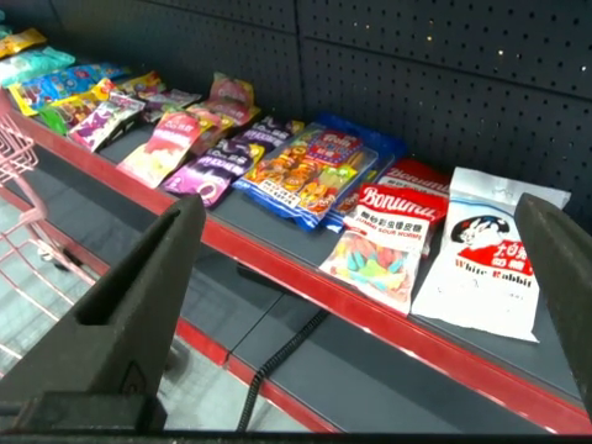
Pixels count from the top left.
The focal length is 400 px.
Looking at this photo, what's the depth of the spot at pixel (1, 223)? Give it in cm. The spot at pixel (1, 223) sits about 155.5 cm away.
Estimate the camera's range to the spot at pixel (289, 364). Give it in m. Roughly 0.883 m.
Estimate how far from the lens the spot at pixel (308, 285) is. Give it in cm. That's 53.8 cm.
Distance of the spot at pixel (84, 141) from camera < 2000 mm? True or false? True
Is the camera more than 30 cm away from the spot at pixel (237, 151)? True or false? True
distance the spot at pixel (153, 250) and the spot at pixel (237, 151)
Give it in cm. Best guess: 63.6 cm.
